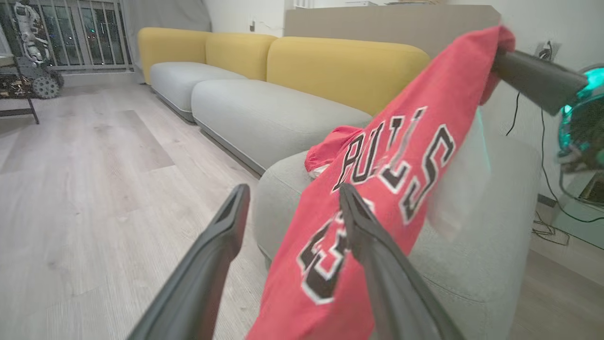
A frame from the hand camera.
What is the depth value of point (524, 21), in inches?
approx. 43 in
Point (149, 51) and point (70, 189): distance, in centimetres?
approx. 199 cm
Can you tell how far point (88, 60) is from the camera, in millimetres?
approx. 2844 mm
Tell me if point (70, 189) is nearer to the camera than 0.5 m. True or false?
false
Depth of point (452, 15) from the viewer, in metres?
approx. 1.08 m
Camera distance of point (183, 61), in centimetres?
approx. 253 cm
